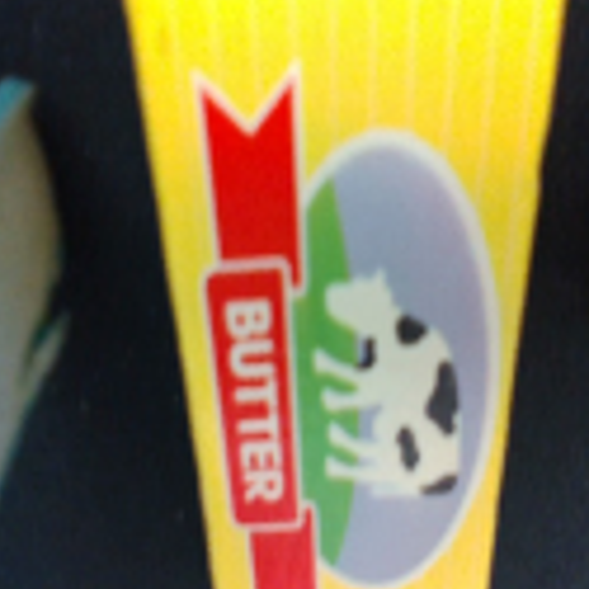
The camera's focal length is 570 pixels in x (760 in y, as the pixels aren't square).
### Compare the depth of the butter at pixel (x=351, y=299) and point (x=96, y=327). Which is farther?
Point (x=96, y=327)

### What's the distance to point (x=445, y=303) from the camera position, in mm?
60 millimetres

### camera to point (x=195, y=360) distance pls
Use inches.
2.5 inches

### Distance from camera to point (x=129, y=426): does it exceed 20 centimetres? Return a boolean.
False

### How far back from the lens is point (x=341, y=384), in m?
0.064 metres

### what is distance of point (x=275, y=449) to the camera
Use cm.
6.7 centimetres

